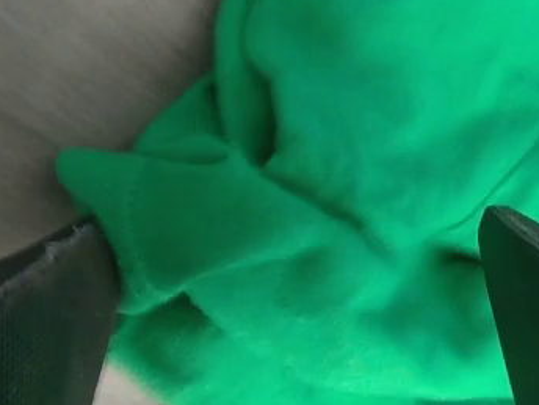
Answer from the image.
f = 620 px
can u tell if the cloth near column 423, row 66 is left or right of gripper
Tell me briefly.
That's right.
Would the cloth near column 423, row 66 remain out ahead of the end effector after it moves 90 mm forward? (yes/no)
no
